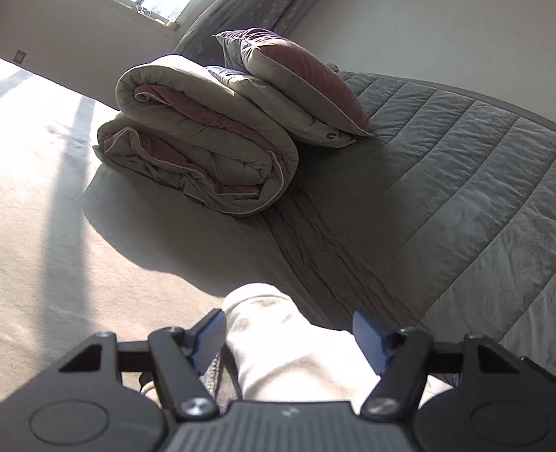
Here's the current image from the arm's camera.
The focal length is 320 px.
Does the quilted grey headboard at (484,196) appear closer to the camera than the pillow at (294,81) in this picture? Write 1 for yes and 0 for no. 1
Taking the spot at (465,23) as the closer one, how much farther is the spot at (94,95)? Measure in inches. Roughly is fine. 38 inches.
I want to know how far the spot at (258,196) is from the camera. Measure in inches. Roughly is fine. 31 inches.
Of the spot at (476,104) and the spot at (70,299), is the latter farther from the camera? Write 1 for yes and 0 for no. 0
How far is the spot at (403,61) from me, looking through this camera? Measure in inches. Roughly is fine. 39 inches.
